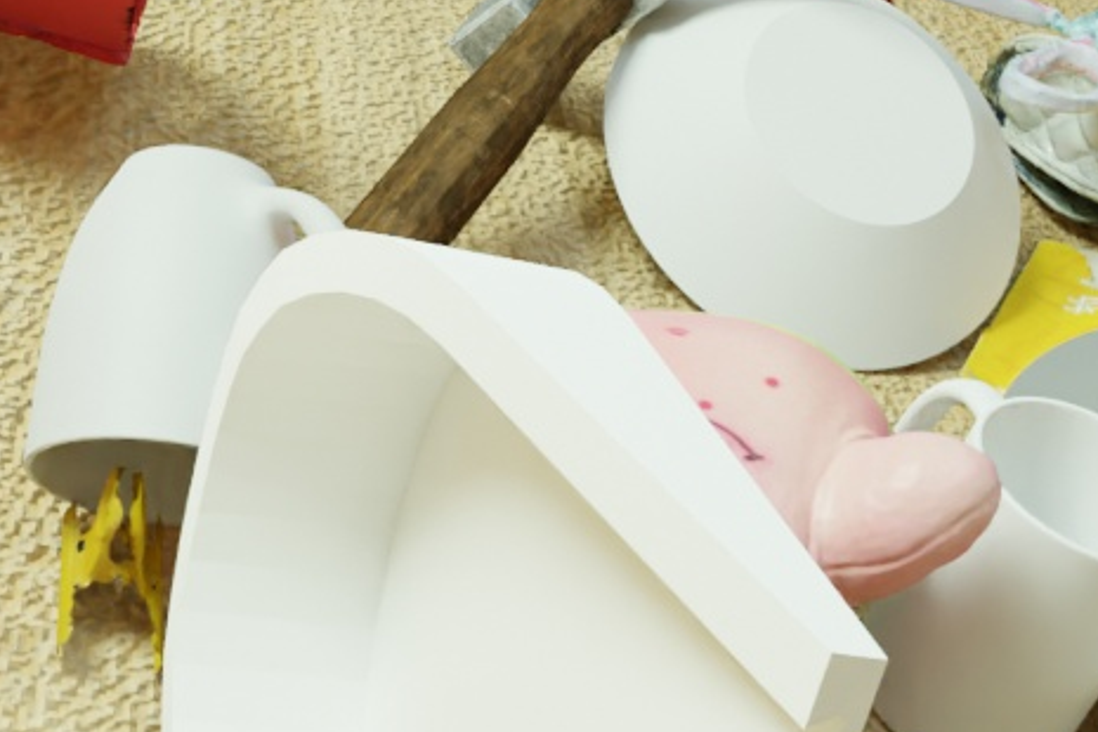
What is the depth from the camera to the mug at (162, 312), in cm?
57.7
